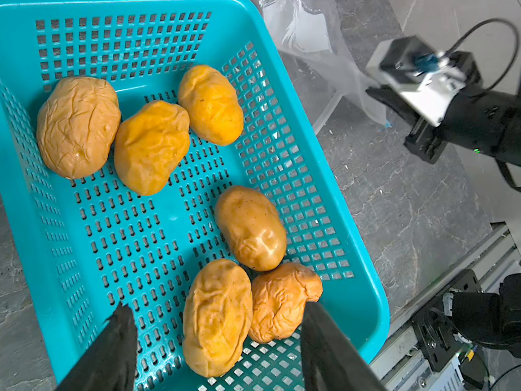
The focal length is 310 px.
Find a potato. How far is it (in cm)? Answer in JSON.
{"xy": [218, 299], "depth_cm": 26.7}
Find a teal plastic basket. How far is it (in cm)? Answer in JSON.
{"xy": [108, 245], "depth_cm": 28.7}
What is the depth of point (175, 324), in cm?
29.6
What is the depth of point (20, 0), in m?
0.22
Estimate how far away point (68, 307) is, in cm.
17.9
